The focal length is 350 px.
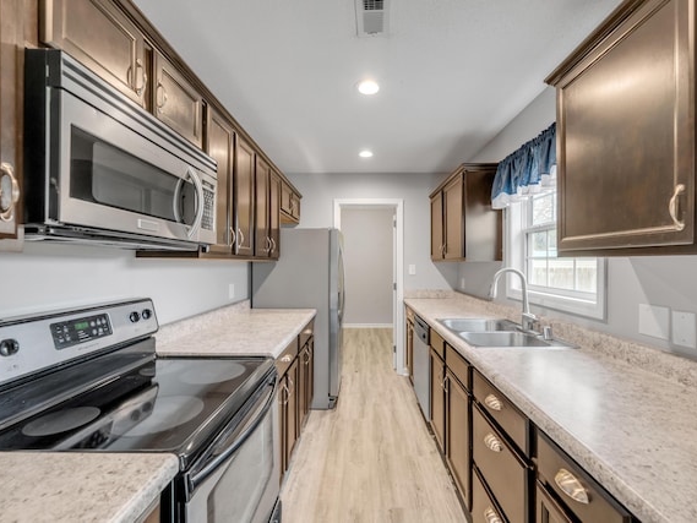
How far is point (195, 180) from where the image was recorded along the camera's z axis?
4.44 feet

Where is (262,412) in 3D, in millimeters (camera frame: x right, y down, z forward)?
(-315, 556, 1298)

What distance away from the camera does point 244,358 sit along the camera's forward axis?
5.24 feet

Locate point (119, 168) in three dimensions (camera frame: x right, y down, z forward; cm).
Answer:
(-65, -26, 101)

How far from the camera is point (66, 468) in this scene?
2.30 feet

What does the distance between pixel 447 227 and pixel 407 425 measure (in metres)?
1.80

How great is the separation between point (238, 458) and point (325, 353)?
2061 mm

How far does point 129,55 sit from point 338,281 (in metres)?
2.30

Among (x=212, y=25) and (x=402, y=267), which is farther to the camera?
(x=402, y=267)

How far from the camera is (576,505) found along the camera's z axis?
0.85 m

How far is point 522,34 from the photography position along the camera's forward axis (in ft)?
5.47

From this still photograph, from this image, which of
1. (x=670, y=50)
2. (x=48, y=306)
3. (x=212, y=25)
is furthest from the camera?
(x=212, y=25)

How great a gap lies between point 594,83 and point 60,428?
6.29ft

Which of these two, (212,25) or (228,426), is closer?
(228,426)

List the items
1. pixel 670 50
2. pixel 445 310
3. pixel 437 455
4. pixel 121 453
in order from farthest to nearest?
pixel 445 310 → pixel 437 455 → pixel 670 50 → pixel 121 453

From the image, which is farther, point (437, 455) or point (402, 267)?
point (402, 267)

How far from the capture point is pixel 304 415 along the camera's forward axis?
2.65 meters

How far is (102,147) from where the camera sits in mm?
942

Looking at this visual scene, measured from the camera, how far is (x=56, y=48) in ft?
2.85

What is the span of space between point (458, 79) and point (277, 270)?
2.06 meters

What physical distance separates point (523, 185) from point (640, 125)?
1.29 m

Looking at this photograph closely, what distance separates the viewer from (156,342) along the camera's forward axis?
173cm

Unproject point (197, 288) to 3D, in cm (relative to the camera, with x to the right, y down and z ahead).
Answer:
(-98, 18, 231)
